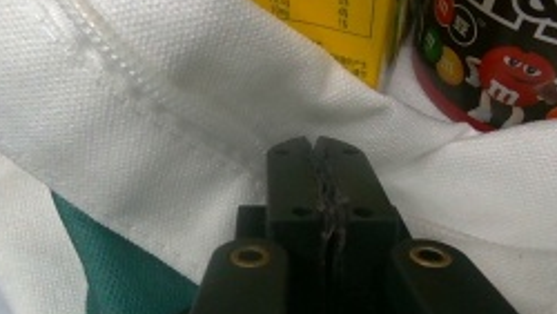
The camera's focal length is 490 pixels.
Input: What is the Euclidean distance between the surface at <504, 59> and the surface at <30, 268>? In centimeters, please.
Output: 11.9 centimetres
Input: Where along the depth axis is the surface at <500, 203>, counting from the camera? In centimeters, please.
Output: 9.7 centimetres
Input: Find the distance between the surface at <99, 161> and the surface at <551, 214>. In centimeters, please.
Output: 8.4 centimetres
